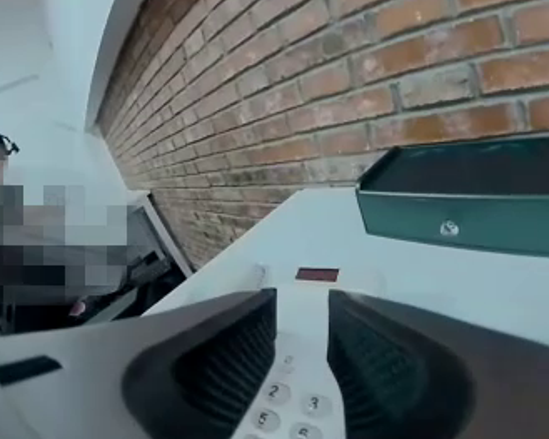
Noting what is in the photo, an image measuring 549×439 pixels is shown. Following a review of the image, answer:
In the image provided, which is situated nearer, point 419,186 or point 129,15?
point 419,186

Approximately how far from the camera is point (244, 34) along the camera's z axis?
45.7cm

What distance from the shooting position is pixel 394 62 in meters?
0.305

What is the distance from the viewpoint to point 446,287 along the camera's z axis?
21.6 cm

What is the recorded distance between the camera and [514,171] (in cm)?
19.5

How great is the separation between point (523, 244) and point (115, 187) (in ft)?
8.996

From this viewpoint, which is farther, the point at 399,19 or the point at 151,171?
the point at 151,171

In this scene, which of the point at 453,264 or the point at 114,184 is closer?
the point at 453,264

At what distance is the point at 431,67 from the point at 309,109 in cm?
24.3

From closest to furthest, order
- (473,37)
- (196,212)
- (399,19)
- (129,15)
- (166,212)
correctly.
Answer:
(473,37) → (399,19) → (129,15) → (196,212) → (166,212)

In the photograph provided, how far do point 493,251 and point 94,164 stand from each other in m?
2.774

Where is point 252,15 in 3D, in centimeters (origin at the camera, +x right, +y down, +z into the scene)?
(-5.5, -41.4, 41.7)

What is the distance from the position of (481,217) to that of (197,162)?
2.953 ft

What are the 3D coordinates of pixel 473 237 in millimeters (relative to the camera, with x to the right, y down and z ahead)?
(204, 27, 221)

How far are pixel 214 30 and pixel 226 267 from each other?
0.545 metres

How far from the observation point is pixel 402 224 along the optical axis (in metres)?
0.283

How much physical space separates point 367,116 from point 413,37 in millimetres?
149

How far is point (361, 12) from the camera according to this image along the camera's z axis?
11.38 inches

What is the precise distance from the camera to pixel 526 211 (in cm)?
16.6

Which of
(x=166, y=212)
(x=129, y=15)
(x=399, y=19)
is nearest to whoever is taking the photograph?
(x=399, y=19)

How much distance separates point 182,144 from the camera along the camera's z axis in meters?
0.935

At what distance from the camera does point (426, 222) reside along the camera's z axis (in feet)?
0.840

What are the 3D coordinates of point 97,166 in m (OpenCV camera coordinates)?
(-1.690, -0.439, 2.145)
